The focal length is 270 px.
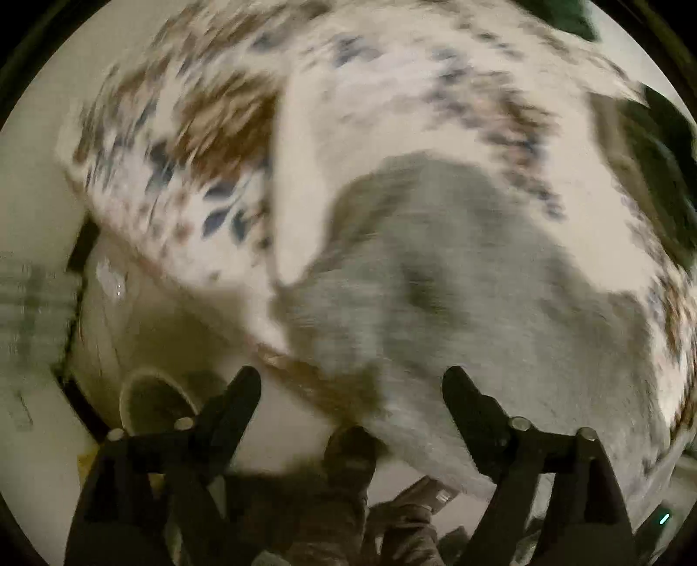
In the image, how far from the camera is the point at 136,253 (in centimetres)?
20.1

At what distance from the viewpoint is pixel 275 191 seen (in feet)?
0.640

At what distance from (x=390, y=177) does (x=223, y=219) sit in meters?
0.137

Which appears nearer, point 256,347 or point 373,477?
point 256,347

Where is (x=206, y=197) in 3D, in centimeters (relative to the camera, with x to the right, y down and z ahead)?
(-12.6, -8.4, 19.6)

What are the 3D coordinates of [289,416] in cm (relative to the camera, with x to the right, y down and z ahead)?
(-14.9, 29.6, 59.1)

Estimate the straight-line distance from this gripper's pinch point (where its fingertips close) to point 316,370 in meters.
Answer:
0.069

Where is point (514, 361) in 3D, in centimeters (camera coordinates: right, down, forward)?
(12.9, 5.3, 17.7)

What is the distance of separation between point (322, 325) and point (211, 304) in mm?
93

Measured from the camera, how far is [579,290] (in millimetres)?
177

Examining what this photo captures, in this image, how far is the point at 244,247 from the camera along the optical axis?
0.636ft

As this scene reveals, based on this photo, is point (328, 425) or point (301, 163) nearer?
point (301, 163)

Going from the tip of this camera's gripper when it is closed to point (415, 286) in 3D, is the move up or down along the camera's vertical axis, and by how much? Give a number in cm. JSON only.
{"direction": "up", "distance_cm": 4.0}

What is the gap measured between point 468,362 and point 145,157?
367 millimetres

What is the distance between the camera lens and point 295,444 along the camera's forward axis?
0.585 metres

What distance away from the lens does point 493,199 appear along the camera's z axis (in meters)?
0.173

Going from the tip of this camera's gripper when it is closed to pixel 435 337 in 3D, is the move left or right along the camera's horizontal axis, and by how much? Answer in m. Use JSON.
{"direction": "right", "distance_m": 0.058}

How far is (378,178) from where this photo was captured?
0.187 metres

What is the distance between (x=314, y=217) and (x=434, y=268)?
0.093 meters

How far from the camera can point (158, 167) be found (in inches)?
7.71

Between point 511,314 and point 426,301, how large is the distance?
7.3 cm

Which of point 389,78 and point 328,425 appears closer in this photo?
point 389,78

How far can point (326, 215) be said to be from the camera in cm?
18.9

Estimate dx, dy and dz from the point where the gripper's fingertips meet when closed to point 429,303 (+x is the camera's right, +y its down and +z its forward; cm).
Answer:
(5.3, -2.9, 4.4)

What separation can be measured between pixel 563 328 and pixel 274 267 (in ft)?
0.836
